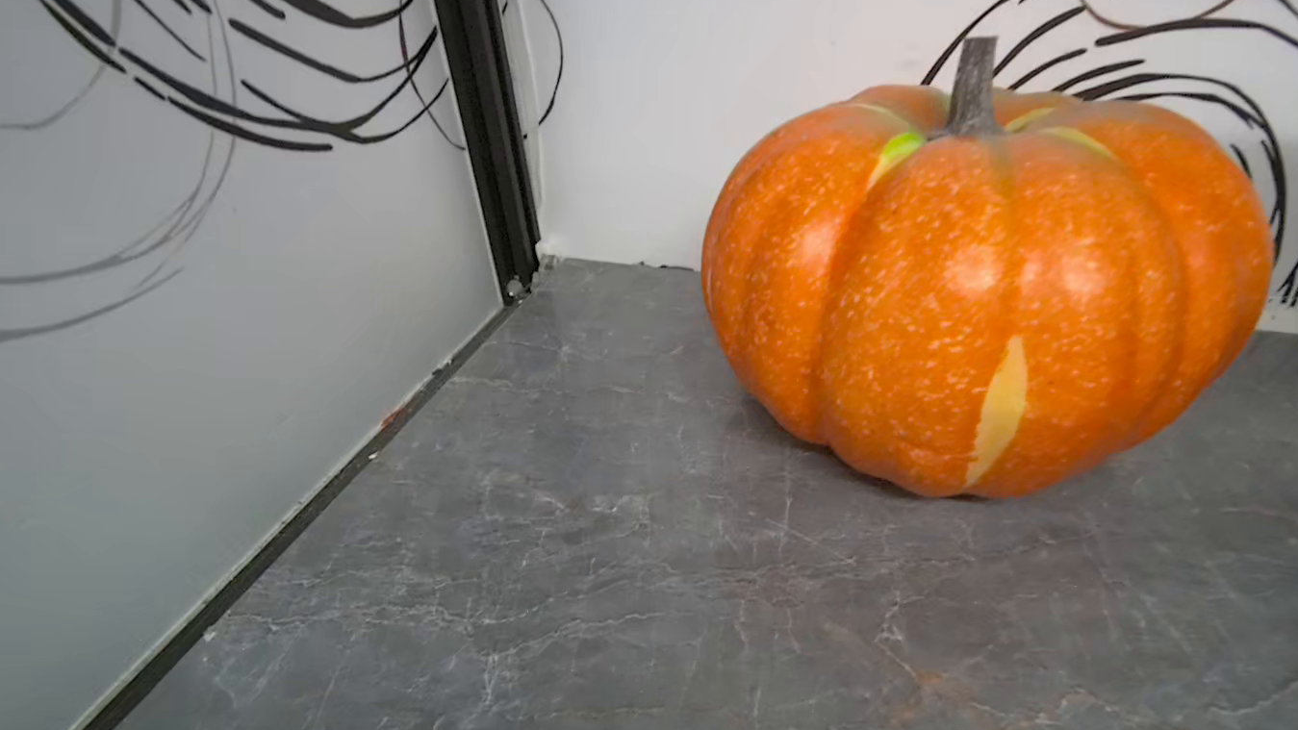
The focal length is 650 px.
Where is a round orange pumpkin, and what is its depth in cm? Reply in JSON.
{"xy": [985, 269], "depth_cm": 20.3}
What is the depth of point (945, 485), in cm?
25.1
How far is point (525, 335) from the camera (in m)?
0.400
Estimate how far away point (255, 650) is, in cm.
23.2
